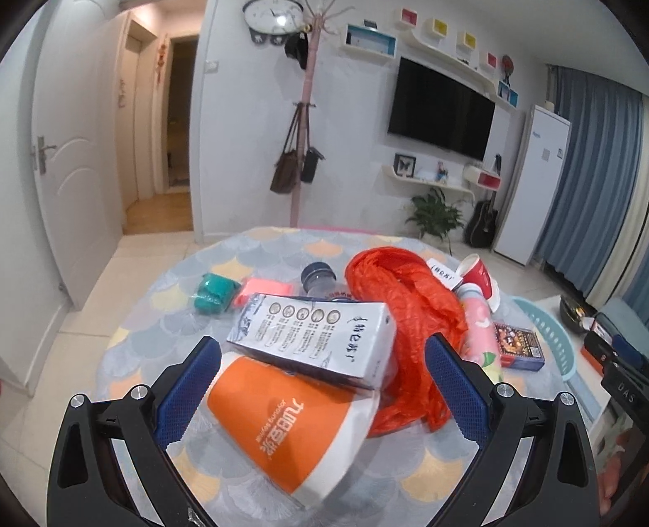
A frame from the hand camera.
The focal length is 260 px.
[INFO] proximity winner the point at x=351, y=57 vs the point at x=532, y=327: point at x=532, y=327
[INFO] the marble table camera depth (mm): Not visible.
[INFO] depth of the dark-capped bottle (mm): 275
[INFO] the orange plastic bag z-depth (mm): 192
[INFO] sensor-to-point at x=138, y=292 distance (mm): 1208
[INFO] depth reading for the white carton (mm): 171
